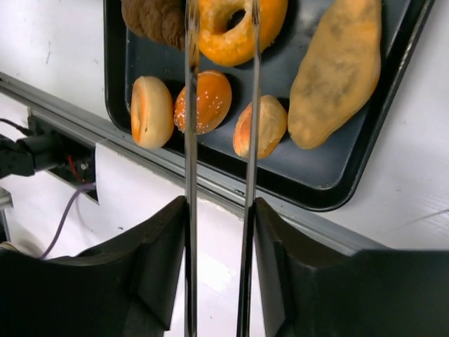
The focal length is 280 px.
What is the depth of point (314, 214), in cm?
30.4
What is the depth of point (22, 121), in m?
0.57
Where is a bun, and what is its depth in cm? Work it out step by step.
Position in the image: (151, 103)
Opposite edges: (152, 76), (152, 148)
Size in pixels = 148 - 76 = 72 px
True size ~ 7.9 cm
Distance = focal length * true size / size in pixels = 280 * 7.9 / 72 = 30.7 cm
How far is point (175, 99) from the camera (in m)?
0.35
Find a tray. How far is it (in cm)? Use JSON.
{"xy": [317, 179], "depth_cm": 28.9}
